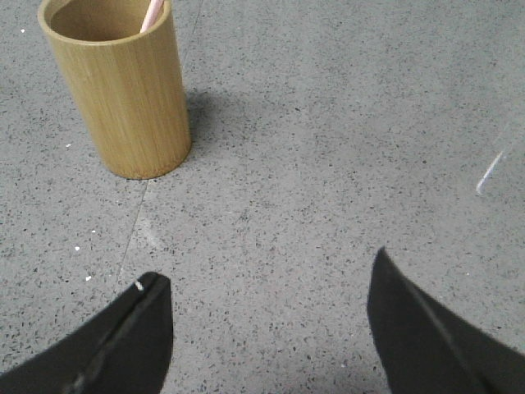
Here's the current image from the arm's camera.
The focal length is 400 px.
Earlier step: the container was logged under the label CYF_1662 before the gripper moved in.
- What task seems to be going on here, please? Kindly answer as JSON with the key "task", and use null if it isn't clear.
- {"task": "placing an item into a container or taking one out of it"}
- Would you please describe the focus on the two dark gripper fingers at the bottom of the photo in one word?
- Blurry
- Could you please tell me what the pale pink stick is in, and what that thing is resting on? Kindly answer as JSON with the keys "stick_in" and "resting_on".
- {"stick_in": "bamboo cup", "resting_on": "grey speckled surface"}
- Distance from the jaw tips to the spot near 152,14 along the approach axis (m)?
- 0.198 metres
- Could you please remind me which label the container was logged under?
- CYF_1662
- In the camera on the hand, the spot near 152,14 is how much up or down from the gripper center line (m)?
- Up: 0.084 metres
- need the TCP aimed at the bamboo holder near 123,98, camera frame up or down?
- Up
- Checking alignment with the bamboo holder near 123,98: does the arm go left or right?
- Left
